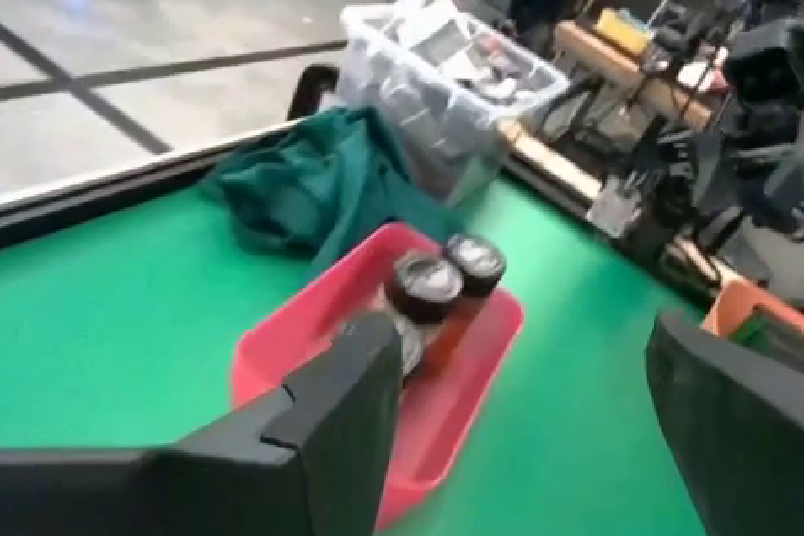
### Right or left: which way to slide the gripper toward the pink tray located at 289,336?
The pink tray located at 289,336? left.

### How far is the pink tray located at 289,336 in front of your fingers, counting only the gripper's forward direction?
It's 199 millimetres.

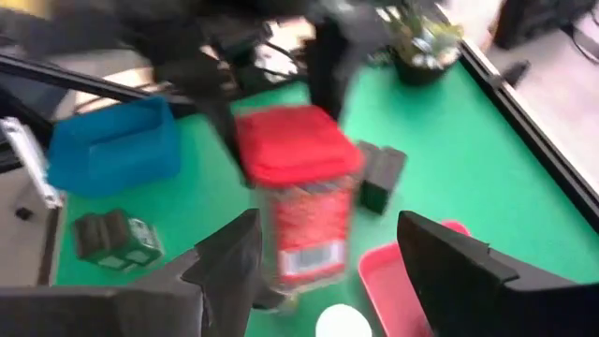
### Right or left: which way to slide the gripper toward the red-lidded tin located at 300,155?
The red-lidded tin located at 300,155? left.

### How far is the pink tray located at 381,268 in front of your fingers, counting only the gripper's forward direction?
It's 220 millimetres.

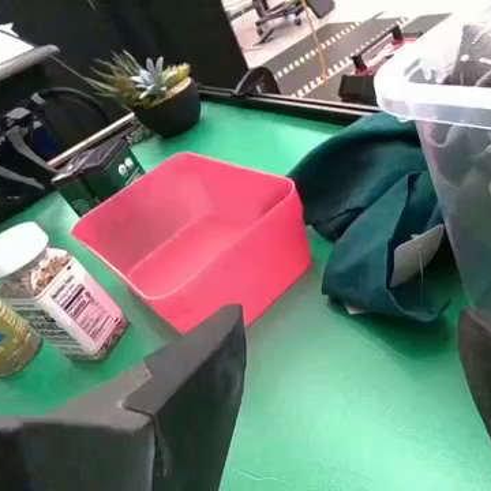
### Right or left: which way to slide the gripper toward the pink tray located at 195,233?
The pink tray located at 195,233? left.

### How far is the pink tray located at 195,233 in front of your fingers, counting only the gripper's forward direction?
It's 307 millimetres.

